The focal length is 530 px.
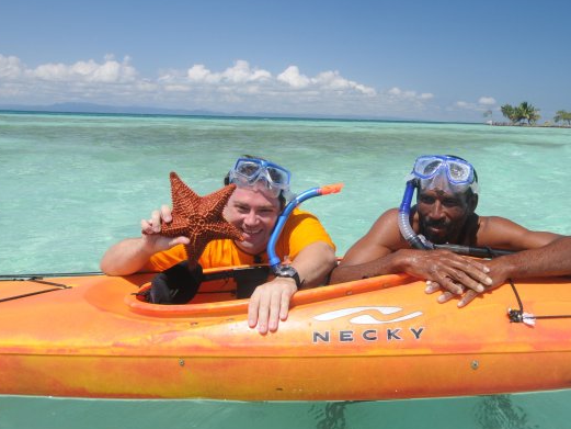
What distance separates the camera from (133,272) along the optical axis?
3486 mm

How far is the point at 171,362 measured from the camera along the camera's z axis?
10.0 feet

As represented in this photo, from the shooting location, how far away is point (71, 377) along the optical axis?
3.19 m

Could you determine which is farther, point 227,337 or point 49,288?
point 49,288

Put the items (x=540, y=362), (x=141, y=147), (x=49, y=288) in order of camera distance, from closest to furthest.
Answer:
(x=540, y=362)
(x=49, y=288)
(x=141, y=147)

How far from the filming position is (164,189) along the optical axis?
12.4m

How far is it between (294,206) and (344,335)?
32.3 inches

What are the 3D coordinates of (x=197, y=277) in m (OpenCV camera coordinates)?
(-0.55, 0.40, 3.61)

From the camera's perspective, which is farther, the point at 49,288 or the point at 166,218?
the point at 49,288

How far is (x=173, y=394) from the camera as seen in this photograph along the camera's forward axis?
10.3 feet

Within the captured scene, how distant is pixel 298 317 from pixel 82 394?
1305 millimetres

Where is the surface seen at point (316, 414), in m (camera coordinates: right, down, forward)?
(0.20, 1.20, 3.27)

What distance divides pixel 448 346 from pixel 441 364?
0.37 feet

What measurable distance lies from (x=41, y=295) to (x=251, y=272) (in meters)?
1.43

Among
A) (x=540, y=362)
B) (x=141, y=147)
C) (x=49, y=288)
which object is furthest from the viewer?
(x=141, y=147)

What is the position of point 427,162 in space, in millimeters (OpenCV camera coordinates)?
(928, -333, 3337)

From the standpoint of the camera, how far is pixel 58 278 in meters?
4.28

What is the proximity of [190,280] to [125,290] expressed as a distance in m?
0.46

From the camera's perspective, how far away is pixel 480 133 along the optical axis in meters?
51.1

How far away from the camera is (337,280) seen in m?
3.36

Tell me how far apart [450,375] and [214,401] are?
1.42 metres

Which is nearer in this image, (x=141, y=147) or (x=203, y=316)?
(x=203, y=316)

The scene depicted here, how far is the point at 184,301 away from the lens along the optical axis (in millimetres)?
3671
